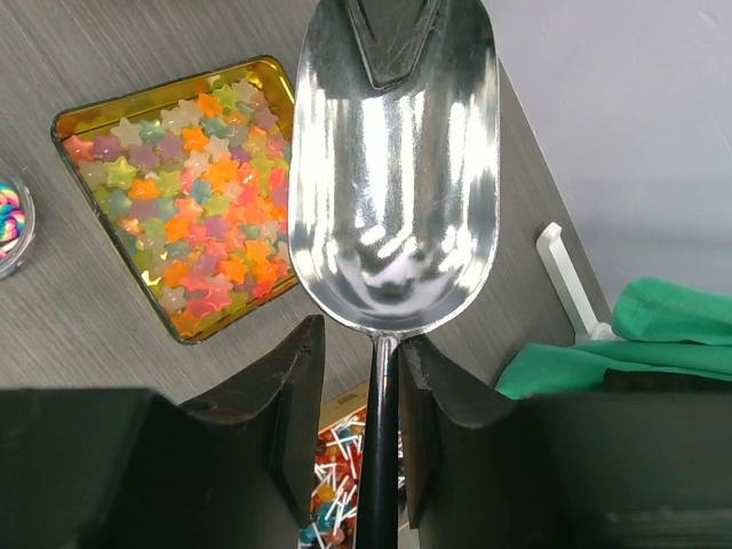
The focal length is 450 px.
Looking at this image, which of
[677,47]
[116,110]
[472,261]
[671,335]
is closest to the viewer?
[472,261]

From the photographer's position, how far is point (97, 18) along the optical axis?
335mm

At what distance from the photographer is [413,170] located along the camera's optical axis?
13.0 centimetres

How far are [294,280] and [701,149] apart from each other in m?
0.451

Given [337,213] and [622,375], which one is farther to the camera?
[622,375]

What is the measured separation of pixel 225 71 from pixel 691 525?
0.381 m

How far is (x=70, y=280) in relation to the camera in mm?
313

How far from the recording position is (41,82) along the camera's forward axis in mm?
313

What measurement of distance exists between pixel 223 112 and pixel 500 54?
38.7 cm

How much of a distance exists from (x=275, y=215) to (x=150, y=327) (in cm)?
13.3

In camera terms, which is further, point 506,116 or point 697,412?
point 506,116

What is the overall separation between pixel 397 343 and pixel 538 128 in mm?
565

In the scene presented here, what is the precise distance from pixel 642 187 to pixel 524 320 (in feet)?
0.704

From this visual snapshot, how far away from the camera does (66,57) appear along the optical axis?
1.056 ft

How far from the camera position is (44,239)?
1.007ft

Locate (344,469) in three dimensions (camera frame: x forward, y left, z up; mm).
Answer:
(392, 20, -172)

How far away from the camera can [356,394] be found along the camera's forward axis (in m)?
0.406

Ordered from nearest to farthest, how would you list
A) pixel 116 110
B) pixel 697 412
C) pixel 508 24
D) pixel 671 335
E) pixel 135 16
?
1. pixel 697 412
2. pixel 116 110
3. pixel 135 16
4. pixel 671 335
5. pixel 508 24

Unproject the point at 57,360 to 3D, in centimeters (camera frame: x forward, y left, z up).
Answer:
(30.6, 21.4, -6.0)

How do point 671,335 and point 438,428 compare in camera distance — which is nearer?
point 438,428

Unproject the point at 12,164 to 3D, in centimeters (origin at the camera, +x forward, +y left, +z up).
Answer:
(30.1, 24.2, 7.5)

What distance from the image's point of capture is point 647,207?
0.545 metres

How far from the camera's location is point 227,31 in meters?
0.387
